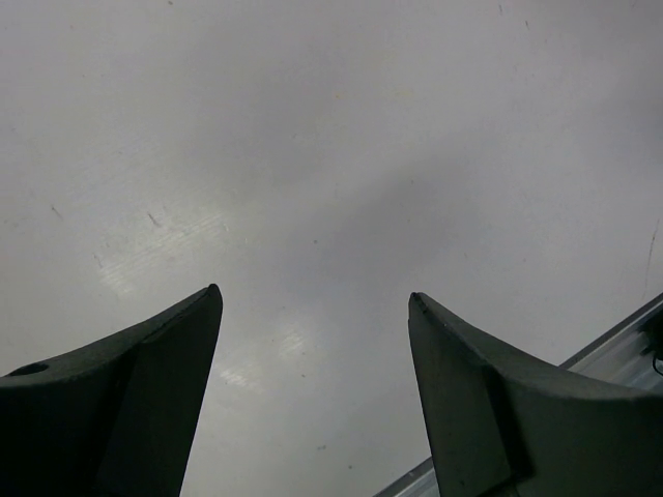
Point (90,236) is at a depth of 38.6 centimeters.
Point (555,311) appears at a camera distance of 48.4 centimeters.
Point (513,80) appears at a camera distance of 45.7 centimeters.
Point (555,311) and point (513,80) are 27.6 centimeters apart.
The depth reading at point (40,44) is 37.1 centimeters.
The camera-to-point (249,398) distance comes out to 42.3 centimeters.
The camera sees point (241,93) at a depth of 40.5 centimeters.
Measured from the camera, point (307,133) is 41.9 centimeters away.
